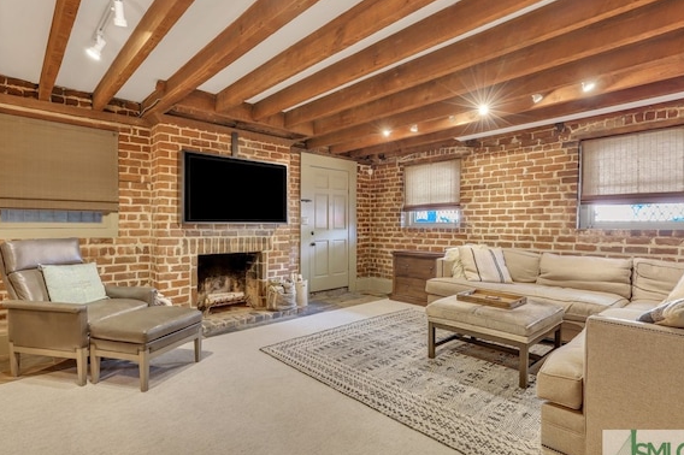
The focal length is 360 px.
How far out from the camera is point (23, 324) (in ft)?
8.66

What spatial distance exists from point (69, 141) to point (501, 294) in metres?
4.32

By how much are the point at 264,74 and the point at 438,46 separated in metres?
1.40

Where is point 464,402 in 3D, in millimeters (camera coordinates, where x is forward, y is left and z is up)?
(2316, -788, -1130)

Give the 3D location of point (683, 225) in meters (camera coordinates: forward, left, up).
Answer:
(3.50, -3.33, 0.02)

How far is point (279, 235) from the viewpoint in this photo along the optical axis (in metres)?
4.94

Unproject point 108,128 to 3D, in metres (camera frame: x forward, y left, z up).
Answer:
(3.75, 2.46, 1.05)

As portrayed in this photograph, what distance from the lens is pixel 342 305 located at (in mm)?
5105

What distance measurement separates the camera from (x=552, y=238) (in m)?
4.31

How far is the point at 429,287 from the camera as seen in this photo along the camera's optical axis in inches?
171

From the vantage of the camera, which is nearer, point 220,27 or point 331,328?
point 220,27

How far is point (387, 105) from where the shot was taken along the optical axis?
145 inches

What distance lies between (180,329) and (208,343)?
0.74 meters

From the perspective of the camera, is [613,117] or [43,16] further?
[613,117]

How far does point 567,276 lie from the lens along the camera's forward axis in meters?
3.83

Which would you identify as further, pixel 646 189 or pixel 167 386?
pixel 646 189

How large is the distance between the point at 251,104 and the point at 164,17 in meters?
1.99

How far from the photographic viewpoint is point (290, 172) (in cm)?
527

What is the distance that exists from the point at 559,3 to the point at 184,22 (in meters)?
2.30

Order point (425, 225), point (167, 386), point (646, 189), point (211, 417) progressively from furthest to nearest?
1. point (425, 225)
2. point (646, 189)
3. point (167, 386)
4. point (211, 417)

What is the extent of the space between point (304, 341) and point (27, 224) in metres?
2.82

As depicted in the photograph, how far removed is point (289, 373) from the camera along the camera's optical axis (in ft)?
9.06

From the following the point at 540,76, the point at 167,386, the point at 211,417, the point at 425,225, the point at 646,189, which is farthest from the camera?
the point at 425,225
